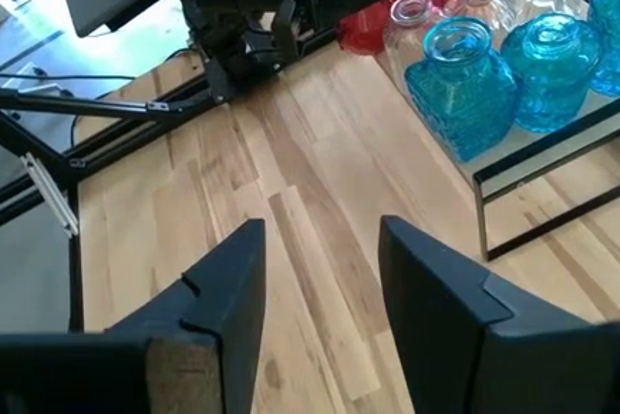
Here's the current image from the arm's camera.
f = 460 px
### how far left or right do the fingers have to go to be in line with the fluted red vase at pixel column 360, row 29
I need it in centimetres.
7.8 centimetres to the right

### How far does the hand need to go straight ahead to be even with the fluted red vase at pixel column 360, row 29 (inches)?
16.8 inches

